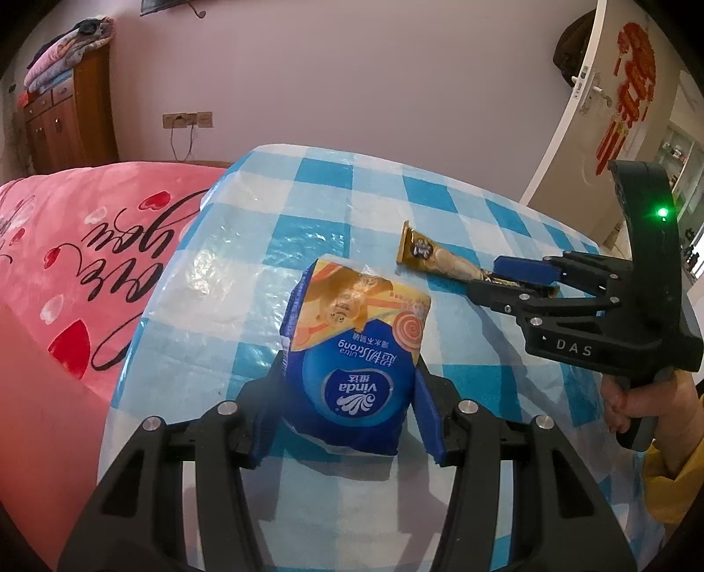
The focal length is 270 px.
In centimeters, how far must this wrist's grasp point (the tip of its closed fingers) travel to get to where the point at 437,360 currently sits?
5.6

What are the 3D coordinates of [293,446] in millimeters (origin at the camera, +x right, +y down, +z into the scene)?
(-25, 72, 105)

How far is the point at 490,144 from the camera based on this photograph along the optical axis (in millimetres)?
1073

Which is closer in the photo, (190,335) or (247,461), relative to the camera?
(247,461)

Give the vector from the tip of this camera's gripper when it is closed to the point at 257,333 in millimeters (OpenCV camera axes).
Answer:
(-48, -10, 6)

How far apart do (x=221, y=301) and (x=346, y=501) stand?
0.12 meters

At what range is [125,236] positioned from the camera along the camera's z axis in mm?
290

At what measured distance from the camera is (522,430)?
66 millimetres

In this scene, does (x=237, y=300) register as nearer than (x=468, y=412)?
No

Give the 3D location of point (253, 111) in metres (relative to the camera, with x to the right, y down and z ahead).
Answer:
(-0.463, -0.861, 1.064)

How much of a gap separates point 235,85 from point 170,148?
0.57 metres

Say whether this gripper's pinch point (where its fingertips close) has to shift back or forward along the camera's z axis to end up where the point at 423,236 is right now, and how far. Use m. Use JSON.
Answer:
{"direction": "forward", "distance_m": 0.052}

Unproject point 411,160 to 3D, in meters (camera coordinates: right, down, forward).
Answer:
(0.316, -0.633, 1.216)

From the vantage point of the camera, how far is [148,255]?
0.914 feet

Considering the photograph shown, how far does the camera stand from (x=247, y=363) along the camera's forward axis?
0.13m

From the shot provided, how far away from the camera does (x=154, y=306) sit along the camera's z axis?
13.0cm

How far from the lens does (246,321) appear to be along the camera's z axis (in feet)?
0.46

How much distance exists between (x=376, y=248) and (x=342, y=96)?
1.16 meters

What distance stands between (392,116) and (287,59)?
21.99 inches

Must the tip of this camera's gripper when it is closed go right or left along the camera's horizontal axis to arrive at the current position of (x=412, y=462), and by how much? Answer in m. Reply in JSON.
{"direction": "right", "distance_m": 0.031}

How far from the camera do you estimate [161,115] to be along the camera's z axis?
1019 millimetres

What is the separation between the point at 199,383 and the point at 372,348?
3.41 inches

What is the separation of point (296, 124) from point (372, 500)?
138.1 centimetres

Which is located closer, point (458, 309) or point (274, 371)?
point (274, 371)

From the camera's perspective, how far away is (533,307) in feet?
0.42

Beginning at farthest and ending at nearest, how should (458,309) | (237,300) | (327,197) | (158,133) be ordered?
(158,133) → (327,197) → (458,309) → (237,300)

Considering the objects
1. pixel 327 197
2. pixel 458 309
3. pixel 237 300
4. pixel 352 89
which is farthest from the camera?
pixel 352 89
